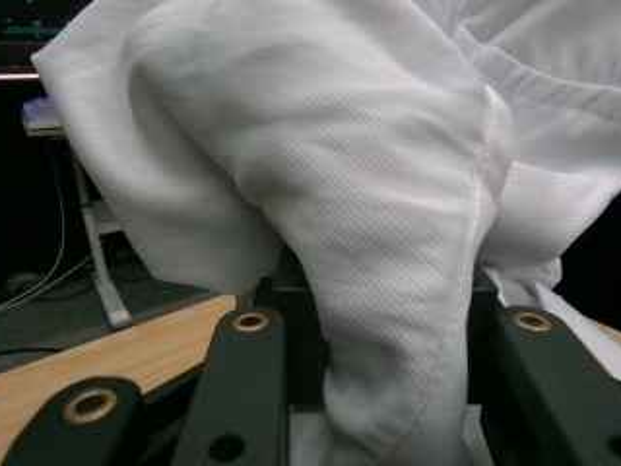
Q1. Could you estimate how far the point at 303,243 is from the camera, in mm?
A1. 75 millimeters

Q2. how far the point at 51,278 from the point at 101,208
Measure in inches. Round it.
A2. 17 inches

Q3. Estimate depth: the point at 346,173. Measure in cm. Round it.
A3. 7 centimeters

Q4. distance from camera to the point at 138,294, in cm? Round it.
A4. 183 centimeters

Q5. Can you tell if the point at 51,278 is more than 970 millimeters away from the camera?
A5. yes

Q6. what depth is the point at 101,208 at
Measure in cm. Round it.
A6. 173 centimeters

